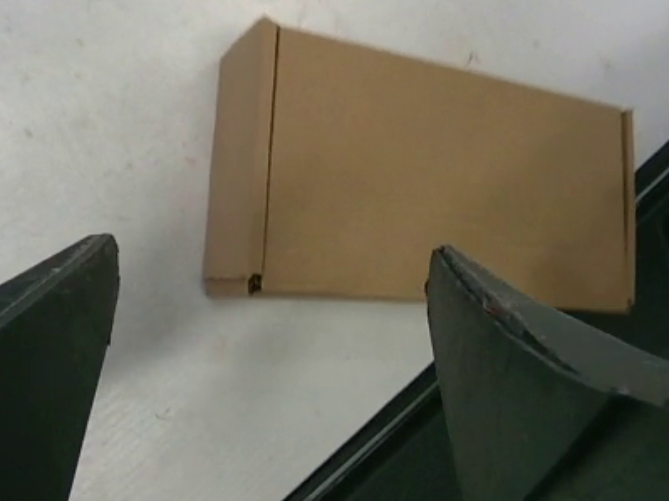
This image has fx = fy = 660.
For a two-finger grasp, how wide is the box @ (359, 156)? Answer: About 8.9 cm across.
